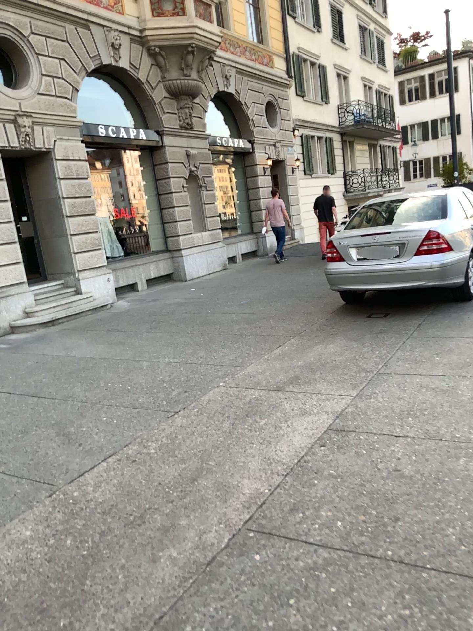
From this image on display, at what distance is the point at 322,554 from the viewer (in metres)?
2.20

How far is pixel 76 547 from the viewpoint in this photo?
2523 mm

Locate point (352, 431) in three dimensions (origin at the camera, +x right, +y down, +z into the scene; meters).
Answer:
(0.73, 0.74, 3.31)

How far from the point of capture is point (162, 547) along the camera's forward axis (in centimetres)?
242

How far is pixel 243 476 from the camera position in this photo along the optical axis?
2.96 meters

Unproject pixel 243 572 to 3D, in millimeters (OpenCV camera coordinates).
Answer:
(27, 1070, 2170)

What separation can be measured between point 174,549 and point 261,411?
5.32 feet

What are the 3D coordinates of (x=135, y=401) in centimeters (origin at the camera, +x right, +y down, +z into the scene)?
(-86, 74, 441)

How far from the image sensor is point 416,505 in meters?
2.44

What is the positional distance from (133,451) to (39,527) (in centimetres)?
85

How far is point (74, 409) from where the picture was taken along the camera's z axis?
4.40 meters

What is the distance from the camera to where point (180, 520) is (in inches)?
103

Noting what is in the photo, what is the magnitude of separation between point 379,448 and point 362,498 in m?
0.52

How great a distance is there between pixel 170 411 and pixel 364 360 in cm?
182

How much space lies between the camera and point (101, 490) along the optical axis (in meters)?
3.01

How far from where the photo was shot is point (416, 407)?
353 cm
